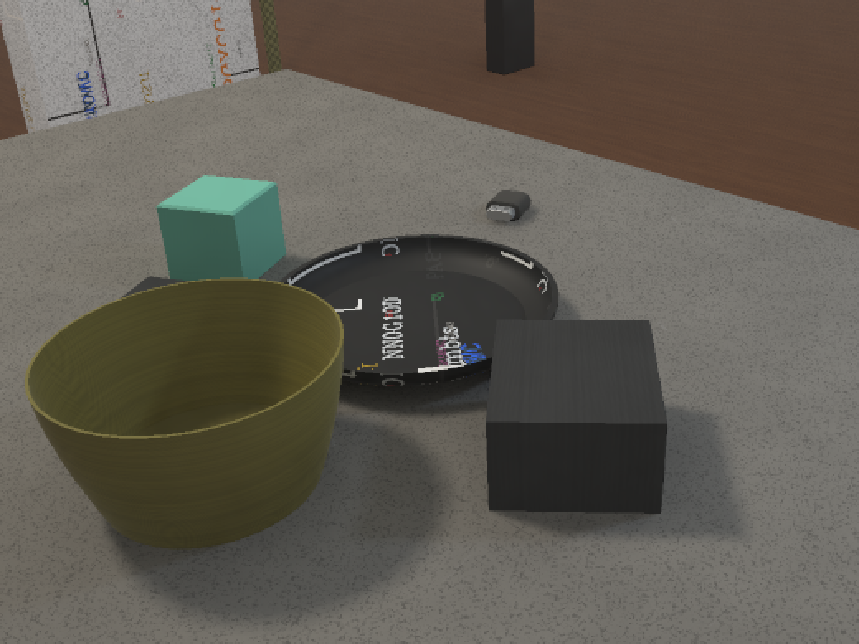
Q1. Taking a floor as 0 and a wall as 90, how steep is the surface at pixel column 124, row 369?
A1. 77 degrees

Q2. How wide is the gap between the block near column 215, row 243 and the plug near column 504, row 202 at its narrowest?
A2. 12.7 cm

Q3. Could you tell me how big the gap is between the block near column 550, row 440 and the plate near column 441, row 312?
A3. 0.6 cm

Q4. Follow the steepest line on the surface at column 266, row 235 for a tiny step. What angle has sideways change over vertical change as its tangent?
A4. 0 degrees

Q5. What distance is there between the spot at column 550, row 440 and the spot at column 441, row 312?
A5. 16.2 cm

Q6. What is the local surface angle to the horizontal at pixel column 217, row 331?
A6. 78 degrees

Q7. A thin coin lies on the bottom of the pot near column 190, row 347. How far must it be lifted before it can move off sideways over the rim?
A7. 5.6 cm

